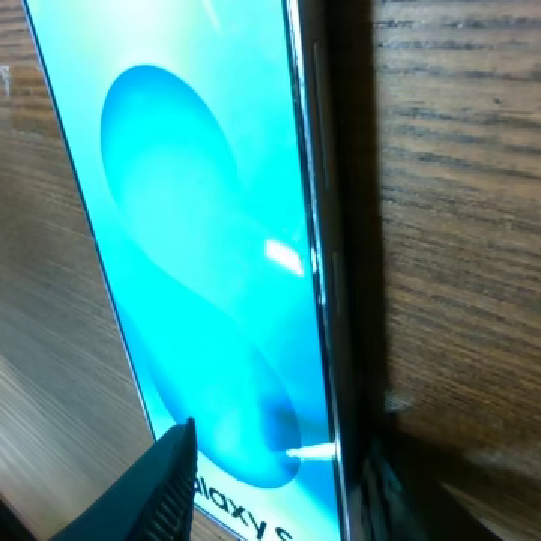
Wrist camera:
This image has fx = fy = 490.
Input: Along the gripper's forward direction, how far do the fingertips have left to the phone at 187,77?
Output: 1 centimeter in the pointing direction.
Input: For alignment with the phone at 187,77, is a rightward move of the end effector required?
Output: No
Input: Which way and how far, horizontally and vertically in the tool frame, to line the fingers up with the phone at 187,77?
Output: The gripper should go 0.6 inches to the left and 2.6 inches up.
